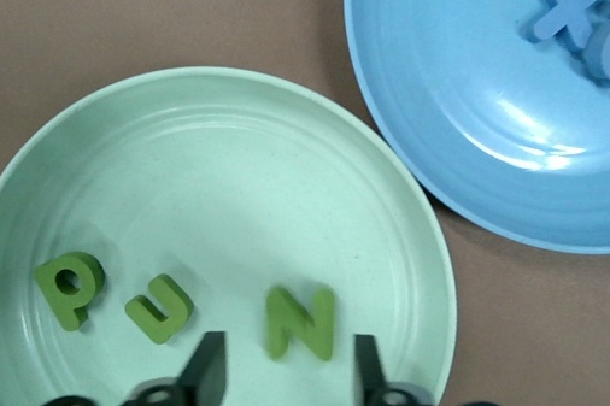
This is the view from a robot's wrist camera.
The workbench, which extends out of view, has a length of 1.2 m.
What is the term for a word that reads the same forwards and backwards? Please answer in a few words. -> A palindrome
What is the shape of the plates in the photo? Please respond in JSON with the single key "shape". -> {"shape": "round"}
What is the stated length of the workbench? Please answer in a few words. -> 1.2 m
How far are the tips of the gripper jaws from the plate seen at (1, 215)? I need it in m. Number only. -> 0.131
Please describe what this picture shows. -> The picture shows a pale green plate holding green letters and a blue plate holding blue pieces, both on a brown surface, with the tips of a gripper visible at the bottom edge.
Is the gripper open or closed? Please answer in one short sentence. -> The gripper is open.
